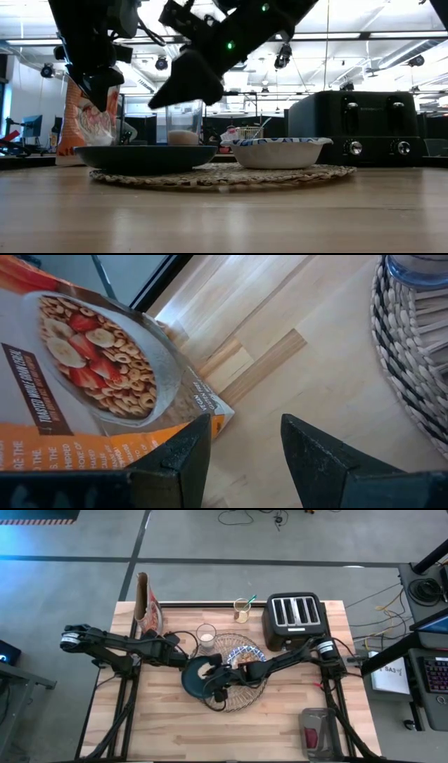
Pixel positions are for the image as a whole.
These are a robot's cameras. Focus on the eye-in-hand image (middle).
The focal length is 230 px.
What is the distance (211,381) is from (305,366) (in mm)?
108

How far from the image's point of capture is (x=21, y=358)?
13.2cm

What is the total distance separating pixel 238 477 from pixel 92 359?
0.583 feet

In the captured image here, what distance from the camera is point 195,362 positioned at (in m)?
0.288

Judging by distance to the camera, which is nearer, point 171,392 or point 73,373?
point 73,373

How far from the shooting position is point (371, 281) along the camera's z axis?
0.201 m

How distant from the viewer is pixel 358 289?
20.6 cm

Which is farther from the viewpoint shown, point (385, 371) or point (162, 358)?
point (162, 358)

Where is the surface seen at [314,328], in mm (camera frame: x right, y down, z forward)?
(87, -54, 221)

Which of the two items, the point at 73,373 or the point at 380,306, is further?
the point at 380,306

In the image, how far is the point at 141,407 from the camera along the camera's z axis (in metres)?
0.176

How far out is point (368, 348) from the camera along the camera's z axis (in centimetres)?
19.6

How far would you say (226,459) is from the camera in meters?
0.248

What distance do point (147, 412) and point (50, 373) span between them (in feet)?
0.220

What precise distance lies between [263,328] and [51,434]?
8.09 inches

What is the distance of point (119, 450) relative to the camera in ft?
0.442

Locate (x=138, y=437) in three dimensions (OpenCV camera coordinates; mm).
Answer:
(-59, 37, 153)
